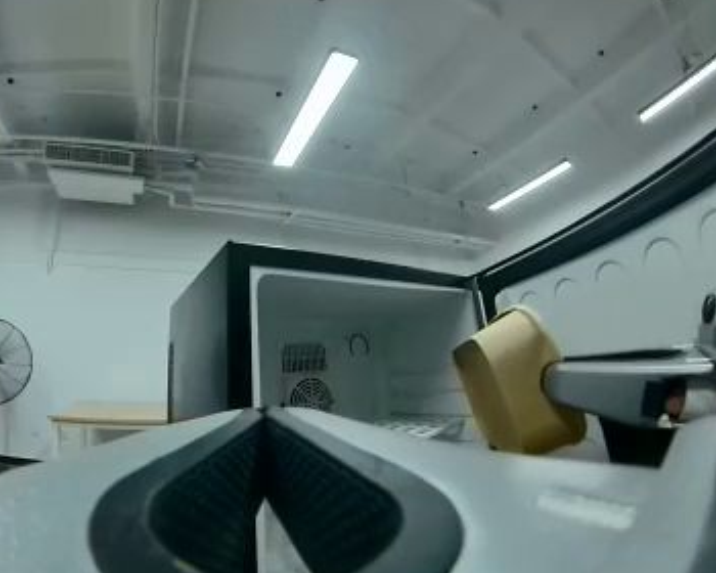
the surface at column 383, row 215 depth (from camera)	4532 millimeters
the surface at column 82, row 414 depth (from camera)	1383 millimeters
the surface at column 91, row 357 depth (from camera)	2267 millimeters
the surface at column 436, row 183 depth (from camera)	4953 millimeters
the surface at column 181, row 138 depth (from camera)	2761 millimeters
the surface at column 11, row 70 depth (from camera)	1093 millimeters
